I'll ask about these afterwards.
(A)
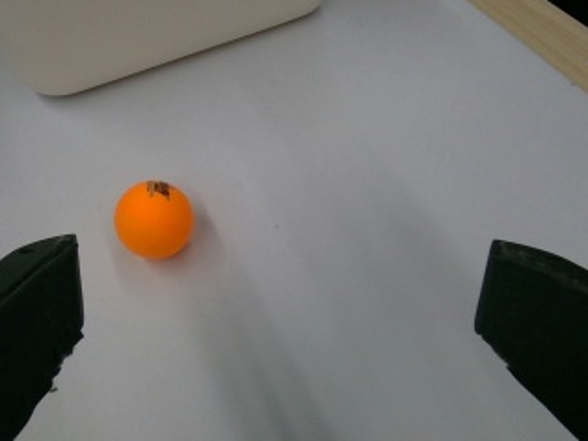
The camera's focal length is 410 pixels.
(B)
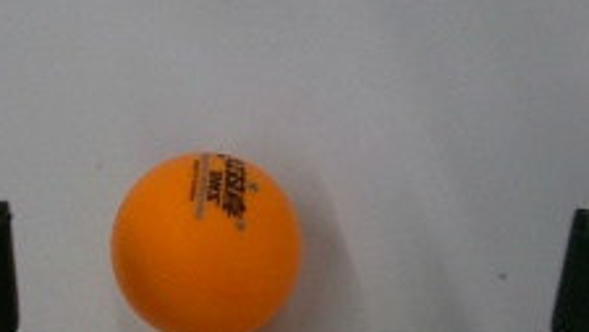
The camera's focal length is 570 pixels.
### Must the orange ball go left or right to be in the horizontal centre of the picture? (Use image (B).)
Right.

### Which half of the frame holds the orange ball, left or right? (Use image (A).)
Left.

